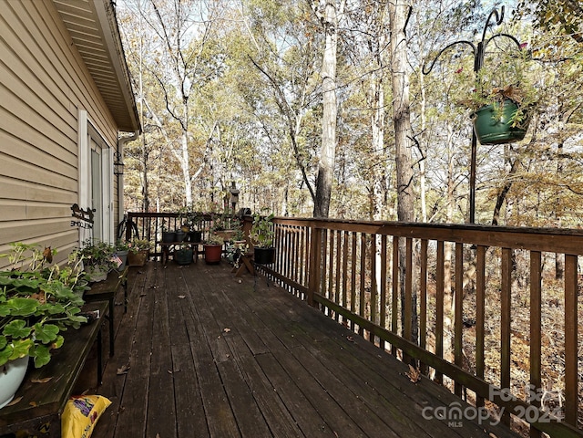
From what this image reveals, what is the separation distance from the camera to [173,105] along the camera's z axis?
1243 centimetres

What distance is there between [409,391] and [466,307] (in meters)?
10.0

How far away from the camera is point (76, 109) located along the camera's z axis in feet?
9.13

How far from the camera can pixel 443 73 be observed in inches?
324

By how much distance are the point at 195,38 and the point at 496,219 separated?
37.2ft

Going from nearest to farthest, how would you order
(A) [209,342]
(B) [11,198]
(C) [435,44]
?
(B) [11,198] < (A) [209,342] < (C) [435,44]

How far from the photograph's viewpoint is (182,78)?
10.0 m

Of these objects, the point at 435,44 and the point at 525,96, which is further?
the point at 435,44

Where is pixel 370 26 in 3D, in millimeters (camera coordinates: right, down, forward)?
(1973, -4800, 7199)

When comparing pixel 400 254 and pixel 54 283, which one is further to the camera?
pixel 400 254

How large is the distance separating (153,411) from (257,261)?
8.03ft

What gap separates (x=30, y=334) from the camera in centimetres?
104

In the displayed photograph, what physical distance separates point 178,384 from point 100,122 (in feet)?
12.0

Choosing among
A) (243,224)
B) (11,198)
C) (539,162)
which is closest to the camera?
(11,198)

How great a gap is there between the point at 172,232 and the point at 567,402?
5397mm

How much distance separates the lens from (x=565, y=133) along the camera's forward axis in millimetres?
5469

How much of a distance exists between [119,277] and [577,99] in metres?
6.81

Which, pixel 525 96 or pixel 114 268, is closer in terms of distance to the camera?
pixel 525 96

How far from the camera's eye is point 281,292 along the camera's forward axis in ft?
12.0

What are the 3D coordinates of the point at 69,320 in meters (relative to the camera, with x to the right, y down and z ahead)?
(-0.93, 0.43, 1.21)

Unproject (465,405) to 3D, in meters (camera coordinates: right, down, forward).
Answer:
(0.95, 1.02, 1.58)

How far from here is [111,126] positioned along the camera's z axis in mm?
4742

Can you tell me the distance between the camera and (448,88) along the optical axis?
25.5ft
